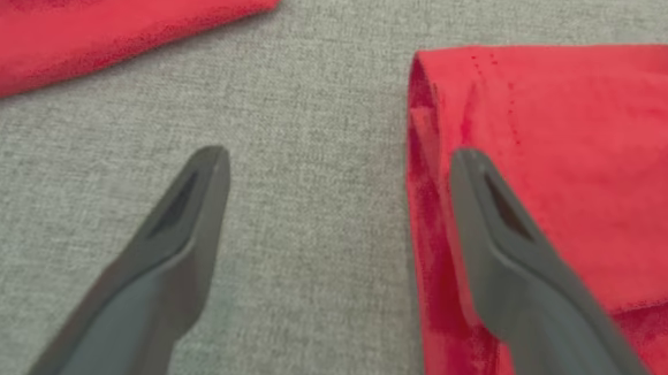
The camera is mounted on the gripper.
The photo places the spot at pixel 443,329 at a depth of 12 cm.
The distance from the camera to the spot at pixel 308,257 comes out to 13 cm.
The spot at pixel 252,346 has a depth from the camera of 12 cm.
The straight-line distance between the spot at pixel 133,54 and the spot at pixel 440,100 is 9 cm.
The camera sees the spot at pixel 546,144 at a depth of 12 cm.
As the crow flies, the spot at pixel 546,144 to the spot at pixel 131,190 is 10 cm.
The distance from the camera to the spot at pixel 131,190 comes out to 14 cm.
